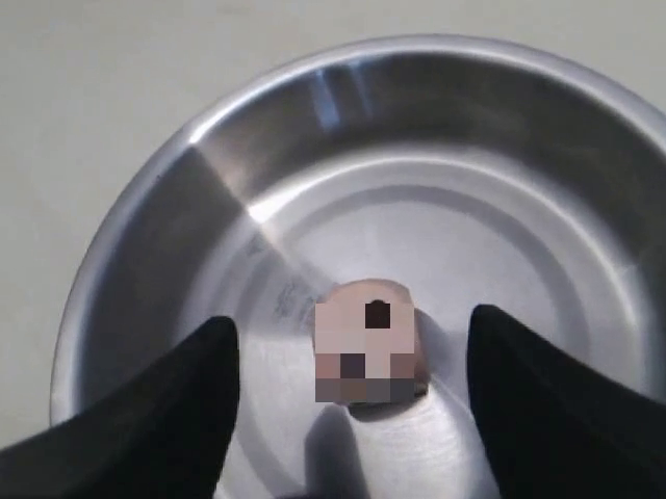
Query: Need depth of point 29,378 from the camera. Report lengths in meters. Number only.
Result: 0.198
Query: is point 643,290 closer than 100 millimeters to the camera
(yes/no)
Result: no
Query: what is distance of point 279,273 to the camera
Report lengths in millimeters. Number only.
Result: 189
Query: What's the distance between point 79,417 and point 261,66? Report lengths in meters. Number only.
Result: 0.207
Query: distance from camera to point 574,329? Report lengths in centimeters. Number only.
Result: 15.6
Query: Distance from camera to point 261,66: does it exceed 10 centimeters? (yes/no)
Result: yes
